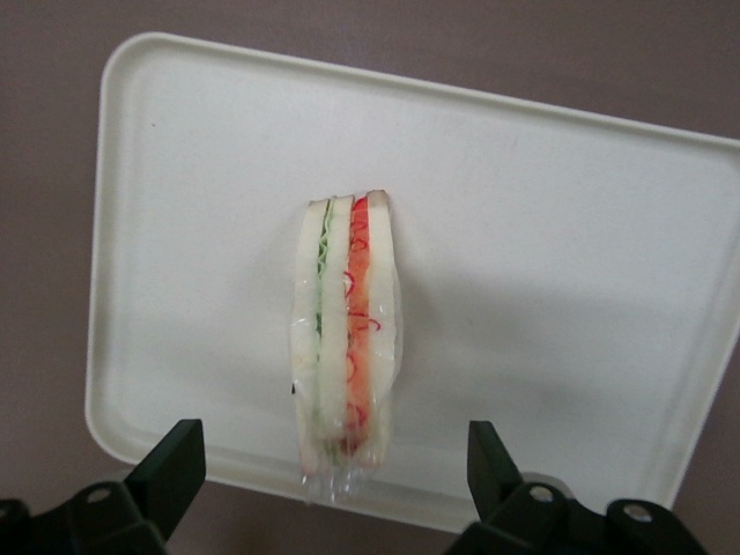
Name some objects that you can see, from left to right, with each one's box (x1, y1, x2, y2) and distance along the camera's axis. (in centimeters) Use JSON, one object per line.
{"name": "white plastic tray", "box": [86, 34, 740, 531], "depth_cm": 26.0}
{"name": "wrapped sandwich", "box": [291, 191, 402, 500], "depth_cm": 20.5}

